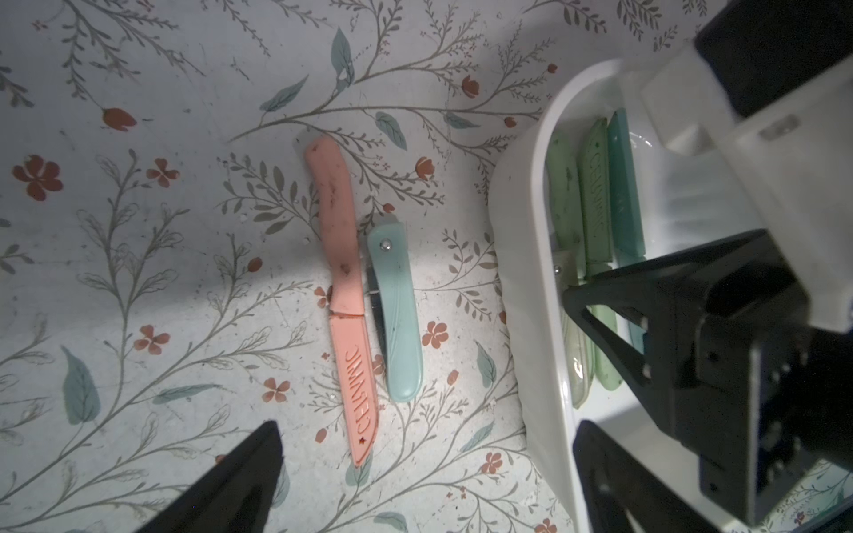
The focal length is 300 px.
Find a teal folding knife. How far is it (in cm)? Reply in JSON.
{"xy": [396, 313], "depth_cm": 16.6}
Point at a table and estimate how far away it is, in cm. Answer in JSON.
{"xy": [139, 232], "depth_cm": 14.0}
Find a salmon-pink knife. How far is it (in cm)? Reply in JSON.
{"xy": [343, 258], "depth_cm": 15.6}
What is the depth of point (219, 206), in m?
0.148
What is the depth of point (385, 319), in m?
0.165
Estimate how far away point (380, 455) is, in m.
0.180
